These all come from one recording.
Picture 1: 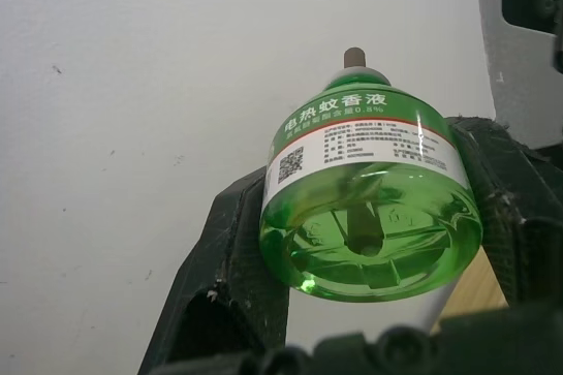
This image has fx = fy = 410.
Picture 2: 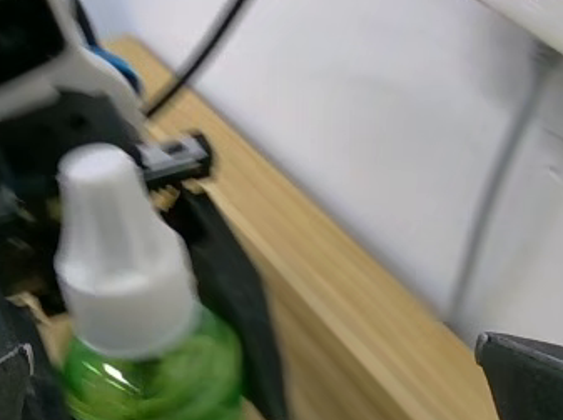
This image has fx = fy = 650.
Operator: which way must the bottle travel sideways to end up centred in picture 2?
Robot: right
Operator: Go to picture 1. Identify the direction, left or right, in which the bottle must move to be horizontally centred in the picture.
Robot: left
